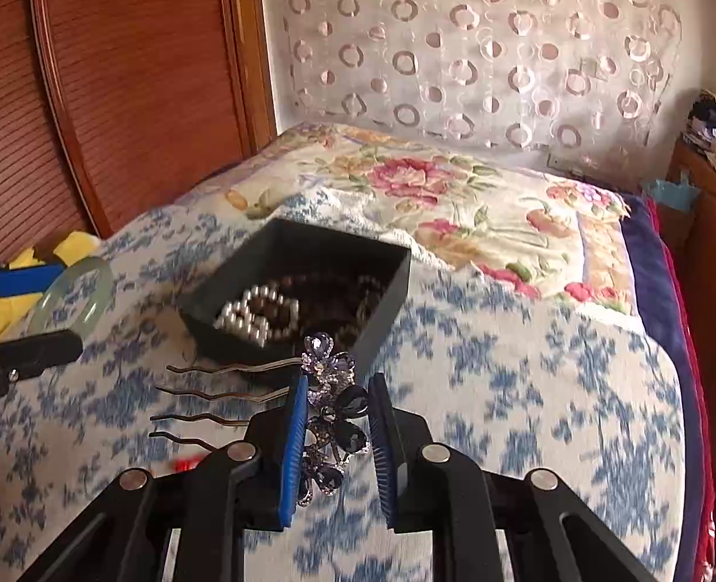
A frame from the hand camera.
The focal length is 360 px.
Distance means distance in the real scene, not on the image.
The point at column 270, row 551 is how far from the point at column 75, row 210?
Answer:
Roughly 39.0 in.
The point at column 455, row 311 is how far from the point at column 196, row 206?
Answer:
Roughly 31.6 in.
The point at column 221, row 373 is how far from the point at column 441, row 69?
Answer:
Roughly 77.5 in.
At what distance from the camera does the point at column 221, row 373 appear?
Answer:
Roughly 10.0 in.
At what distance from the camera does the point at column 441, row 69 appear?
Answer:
Roughly 64.5 in.
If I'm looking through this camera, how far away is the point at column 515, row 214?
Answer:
Roughly 37.9 in.
